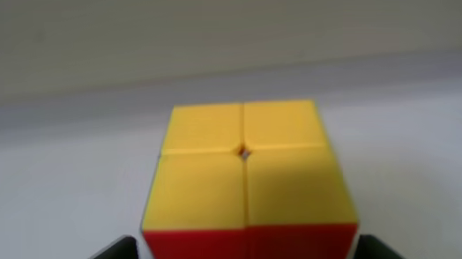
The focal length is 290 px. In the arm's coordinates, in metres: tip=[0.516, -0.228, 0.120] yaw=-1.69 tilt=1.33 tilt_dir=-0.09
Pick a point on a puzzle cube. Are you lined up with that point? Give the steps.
Puzzle cube: pixel (251, 184)
Going straight down, the gripper lands at: (229, 243)
Offset right in the picture ≈ 0.008 m
Offset up in the picture ≈ 0.006 m
Picture right, in the arm's axes = (cos(yaw), sin(yaw)) = (cos(-1.69), sin(-1.69)) = (-0.119, -0.993)
Picture up, in the arm's axes = (-sin(yaw), cos(yaw)) = (0.993, -0.119)
Move = offset right × picture right + offset up × picture up = 0.008 × (-0.119, -0.993) + 0.006 × (0.993, -0.119) = (0.005, -0.009) m
New position = tip + move = (0.516, -0.228) + (0.005, -0.009) = (0.521, -0.237) m
Length of the move = √(0.005² + (-0.009)²) = 0.010 m
Lined up (within 0.02 m)? 0.010 < 0.02, so yes
